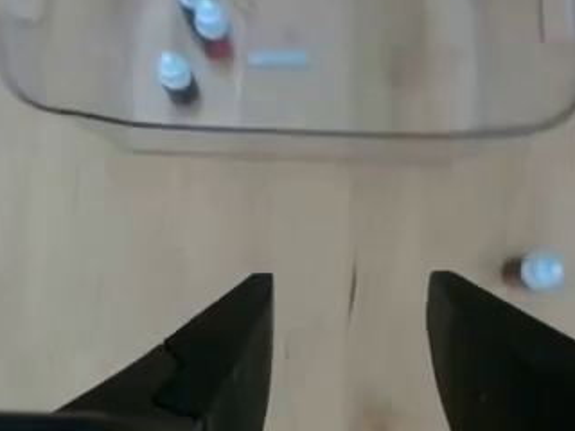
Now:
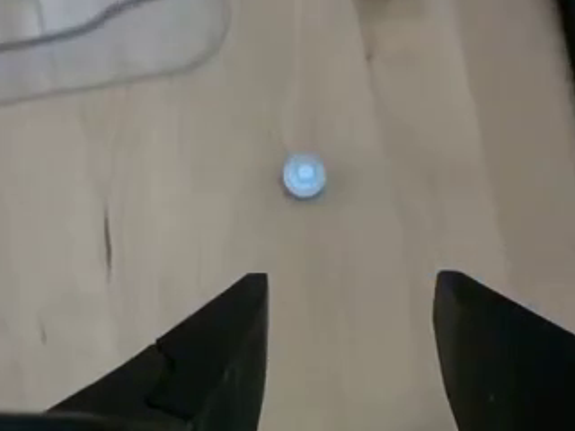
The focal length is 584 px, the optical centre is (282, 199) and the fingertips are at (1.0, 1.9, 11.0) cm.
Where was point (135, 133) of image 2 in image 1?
[389, 208]
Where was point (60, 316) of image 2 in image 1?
[304, 341]
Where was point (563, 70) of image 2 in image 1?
out of view
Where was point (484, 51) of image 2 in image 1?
out of view
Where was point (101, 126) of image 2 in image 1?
[362, 196]
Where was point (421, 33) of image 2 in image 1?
out of view
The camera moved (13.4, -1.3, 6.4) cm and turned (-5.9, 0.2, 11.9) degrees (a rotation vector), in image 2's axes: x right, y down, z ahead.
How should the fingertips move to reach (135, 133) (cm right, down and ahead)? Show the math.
Match in image 1: (389, 208)
Lens distortion: small
With the camera's turn undone = (389, 208) rotated by (5.9, -0.2, -11.9) degrees = (381, 126)
Disparity in x = 381 - 135 = 246 px
Pixels from centre = 381 - 282 = 99 px
Depth = (focal length · move right - pixels from centre · move ahead) / disparity = (584 · 13.4 - 99 · 6.4) / 246 = (7825.6 - 633.6) / 246 = 7192 / 246 = 29.2 cm
Right of the camera = (x - centre x) · depth / focal length = (135 - 282) · 29.2 / 584 = -7.3 cm
Down from the camera = (y - centre y) · depth / focal length = (133 - 199) · 29.2 / 584 = -3.3 cm
From the fingertips = (right, down, depth) - fingertips = (-7.3, -3.3, 29.2) - (1.0, 1.9, 11.0) = (-8.3, -5.2, 18.2) cm
Between the fingers? no
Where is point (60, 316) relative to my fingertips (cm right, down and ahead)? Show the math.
Match in image 1: (304, 341)
Lens distortion: small
With the camera's turn undone = (304, 341) rotated by (5.9, -0.2, -11.9) degrees = (324, 272)
Disparity in x = 324 - 60 = 264 px
Pixels from centre = 324 - 282 = 42 px
Depth = (focal length · move right - pixels from centre · move ahead) / disparity = (584 · 13.4 - 42 · 6.4) / 264 = (7825.6 - 268.8) / 264 = 7556.8 / 264 = 28.6 cm
Right of the camera = (x - centre x) · depth / focal length = (60 - 282) · 28.6 / 584 = -10.9 cm
Down from the camera = (y - centre y) · depth / focal length = (316 - 199) · 28.6 / 584 = 5.7 cm
From the fingertips = (right, down, depth) - fingertips = (-10.9, 5.7, 28.6) - (1.0, 1.9, 11.0) = (-11.9, 3.8, 17.6) cm
Between the fingers? no
